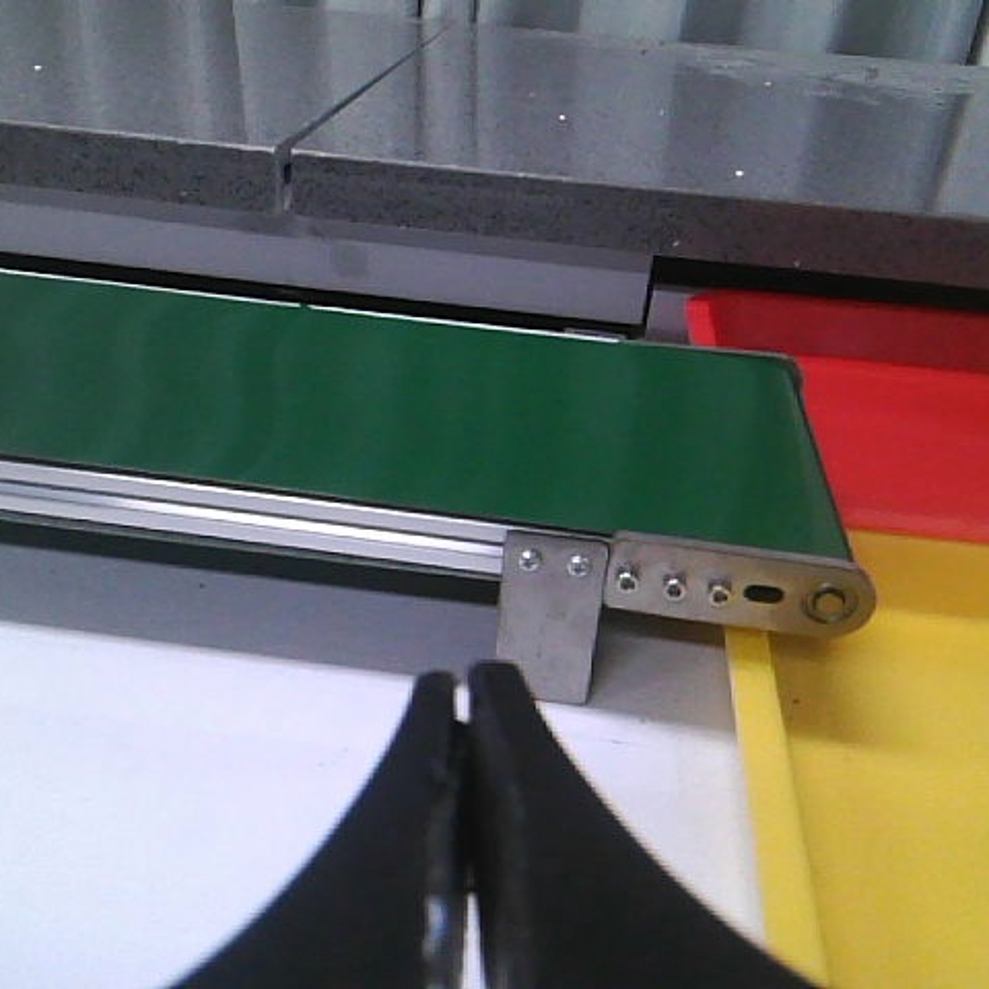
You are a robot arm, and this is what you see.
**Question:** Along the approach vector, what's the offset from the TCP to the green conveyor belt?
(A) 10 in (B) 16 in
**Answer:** (A)

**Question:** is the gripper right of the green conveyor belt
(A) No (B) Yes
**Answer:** (A)

